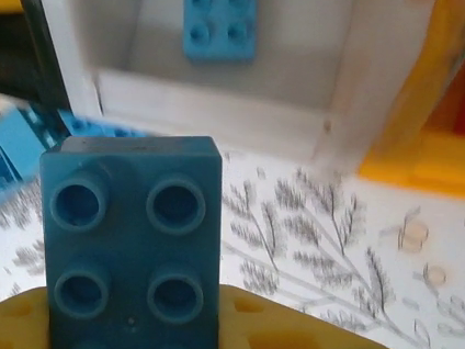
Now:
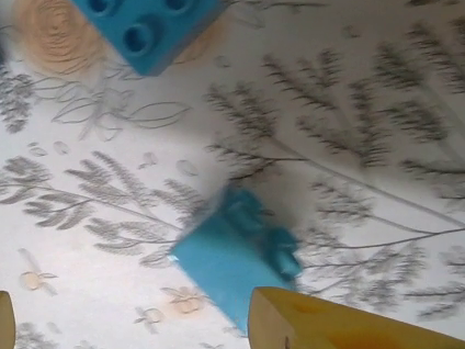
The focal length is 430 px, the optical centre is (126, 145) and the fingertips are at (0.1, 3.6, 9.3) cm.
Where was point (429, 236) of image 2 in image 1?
[310, 302]
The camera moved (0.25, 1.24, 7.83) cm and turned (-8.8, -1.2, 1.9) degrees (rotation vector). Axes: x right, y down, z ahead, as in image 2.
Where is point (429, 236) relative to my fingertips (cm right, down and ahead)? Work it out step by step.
In image 1: (310, 302)
Lens distortion: small
With the camera's turn undone = (310, 302) rotated by (8.8, 1.2, -1.9) degrees = (317, 226)
Disparity in x = 317 - 429 = -112 px
Pixels from centre = 317 - 126 = 191 px
Depth = (focal length × move right - pixels from centre × move ahead) / disparity = (430 × 0.25 - 191 × 7.83) / (-112) = (107.5 - 1495.53) / (-112) = -1388.03 / (-112) = 12.4 cm
Right of the camera ≈ 8.9 cm
Down from the camera ≈ 2.7 cm
From the fingertips = (right, down, depth) - fingertips = (8.9, 2.7, 12.4) - (0.1, 3.6, 9.3) = (8.8, -0.9, 3.1) cm
If I closed now, would that point be between the fingertips? no
